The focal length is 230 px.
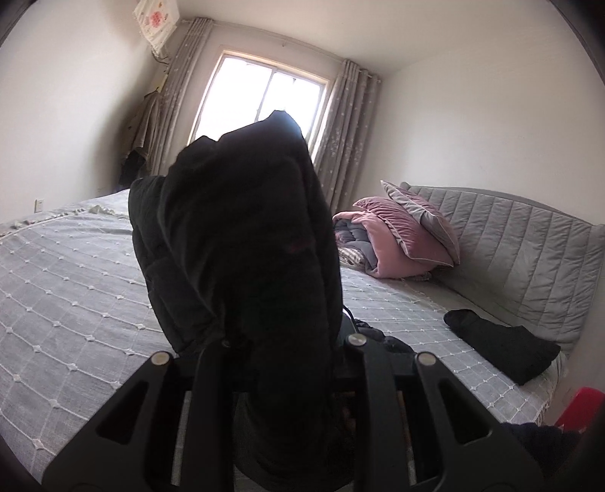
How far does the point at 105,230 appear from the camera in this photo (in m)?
0.588

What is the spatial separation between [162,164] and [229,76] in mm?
1314

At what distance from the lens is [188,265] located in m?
0.084

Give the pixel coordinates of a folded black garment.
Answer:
(503,345)

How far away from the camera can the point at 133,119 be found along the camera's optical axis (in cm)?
149.6

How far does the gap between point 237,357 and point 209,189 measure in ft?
0.214

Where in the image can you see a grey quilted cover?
(67,280)

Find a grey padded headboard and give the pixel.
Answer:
(522, 249)

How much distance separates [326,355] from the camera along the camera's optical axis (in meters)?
0.079

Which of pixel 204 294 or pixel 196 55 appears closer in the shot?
pixel 204 294

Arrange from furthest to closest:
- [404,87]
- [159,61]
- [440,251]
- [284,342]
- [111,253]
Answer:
1. [404,87]
2. [159,61]
3. [440,251]
4. [111,253]
5. [284,342]

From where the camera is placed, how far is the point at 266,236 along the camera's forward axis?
0.080 meters

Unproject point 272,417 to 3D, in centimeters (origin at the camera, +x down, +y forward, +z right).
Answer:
(6.9, 7.5, -1.1)

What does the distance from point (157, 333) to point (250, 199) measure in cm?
36.9

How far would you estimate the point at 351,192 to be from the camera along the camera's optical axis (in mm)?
2796

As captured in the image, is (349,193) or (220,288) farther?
(349,193)

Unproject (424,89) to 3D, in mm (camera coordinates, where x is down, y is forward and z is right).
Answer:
(-1591, 1779, 1280)

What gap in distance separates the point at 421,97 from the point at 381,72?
0.995m

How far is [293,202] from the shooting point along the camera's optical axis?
8.3 cm

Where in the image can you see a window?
[261, 93]

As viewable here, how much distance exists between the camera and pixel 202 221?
0.079m

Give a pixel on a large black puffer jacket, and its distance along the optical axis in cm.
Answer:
(241,242), 7.9 cm
